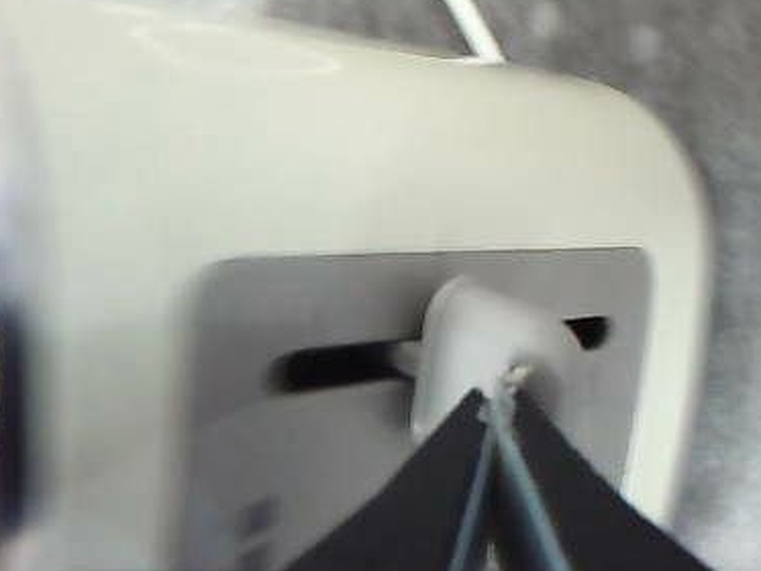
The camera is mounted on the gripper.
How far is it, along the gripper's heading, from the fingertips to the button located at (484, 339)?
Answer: Still 1.1 centimeters.
